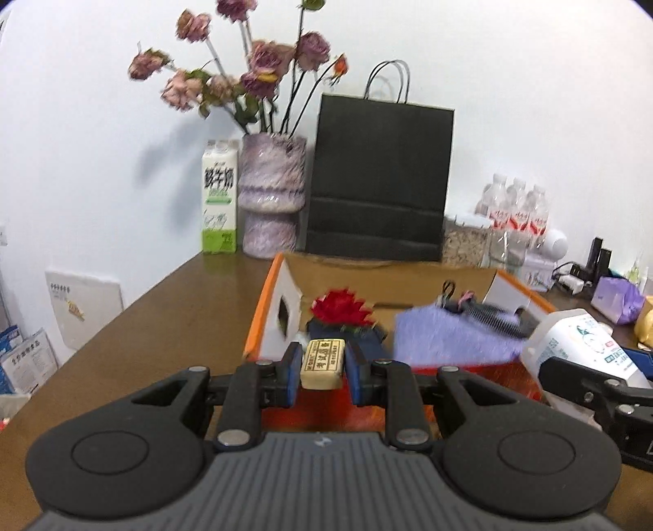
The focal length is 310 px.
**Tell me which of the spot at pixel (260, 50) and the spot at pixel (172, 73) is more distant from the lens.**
spot at pixel (172, 73)

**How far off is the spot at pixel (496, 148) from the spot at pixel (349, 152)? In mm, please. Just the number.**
369

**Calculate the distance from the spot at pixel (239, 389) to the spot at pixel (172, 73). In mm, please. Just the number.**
805

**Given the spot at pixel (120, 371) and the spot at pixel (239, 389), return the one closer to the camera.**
spot at pixel (239, 389)

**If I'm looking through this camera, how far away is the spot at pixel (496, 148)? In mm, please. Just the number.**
586

